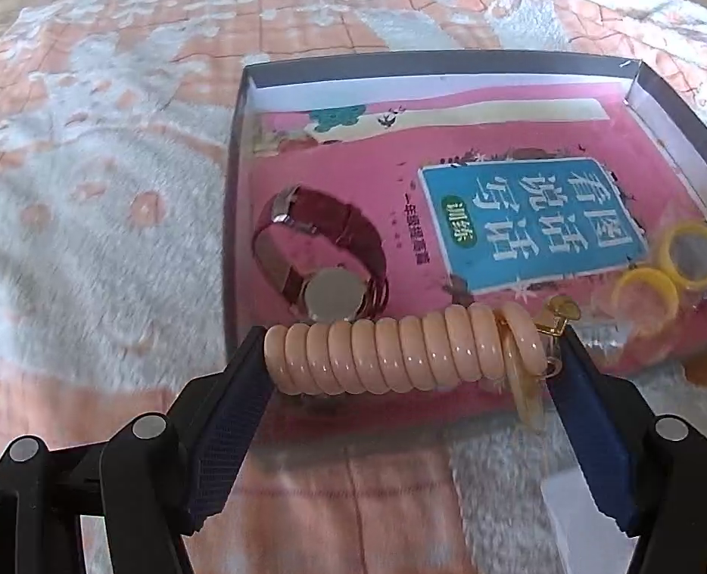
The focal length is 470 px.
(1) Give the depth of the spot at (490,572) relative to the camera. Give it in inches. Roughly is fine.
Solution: Roughly 6 in.
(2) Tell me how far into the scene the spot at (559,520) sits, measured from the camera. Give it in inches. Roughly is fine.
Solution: 6 in, roughly.
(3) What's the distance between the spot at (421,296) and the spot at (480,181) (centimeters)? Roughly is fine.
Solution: Estimated: 8 cm.
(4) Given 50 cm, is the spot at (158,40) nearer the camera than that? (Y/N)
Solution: Y
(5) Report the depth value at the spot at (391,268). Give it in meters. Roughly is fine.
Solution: Roughly 0.22 m.
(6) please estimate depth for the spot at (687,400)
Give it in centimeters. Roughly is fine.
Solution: That's 18 cm.
